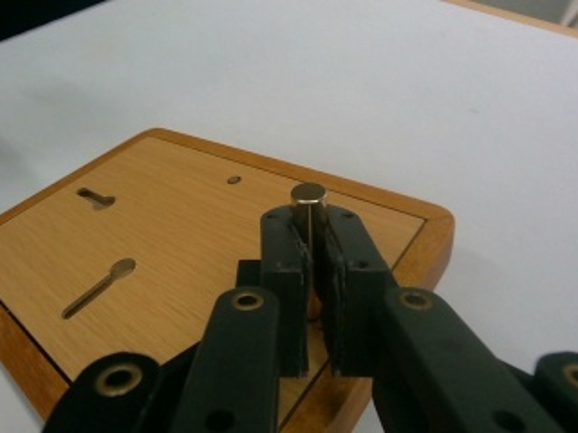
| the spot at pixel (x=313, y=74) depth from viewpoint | 28.3 cm |
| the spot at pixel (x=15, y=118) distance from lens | 26.2 cm |
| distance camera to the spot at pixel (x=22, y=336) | 13.5 cm |
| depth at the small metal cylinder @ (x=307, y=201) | 9.7 cm |
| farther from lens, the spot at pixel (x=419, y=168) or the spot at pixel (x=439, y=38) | the spot at pixel (x=439, y=38) |
